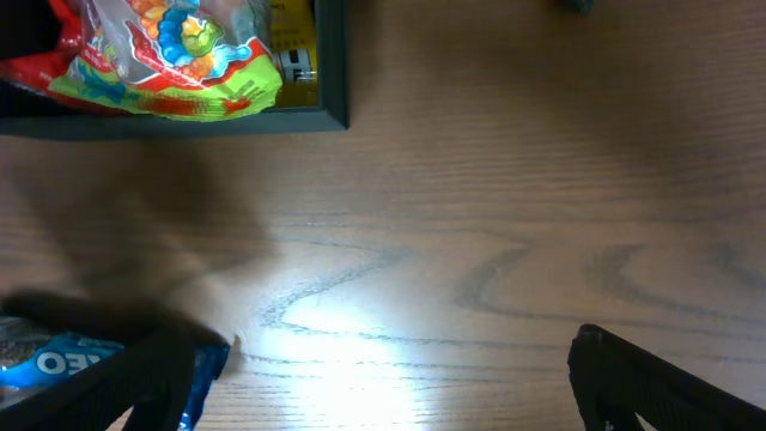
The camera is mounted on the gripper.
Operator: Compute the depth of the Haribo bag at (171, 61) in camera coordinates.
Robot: The Haribo bag at (171, 61) sits 169 mm from the camera.
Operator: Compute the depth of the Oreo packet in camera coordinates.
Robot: The Oreo packet sits 250 mm from the camera.
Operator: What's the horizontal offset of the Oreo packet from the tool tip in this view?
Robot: The off-center distance of the Oreo packet from the gripper centerline is 217 mm left.
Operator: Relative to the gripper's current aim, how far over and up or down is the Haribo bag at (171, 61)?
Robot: Getting the TCP in line with the Haribo bag at (171, 61) takes 92 mm left and 62 mm up.
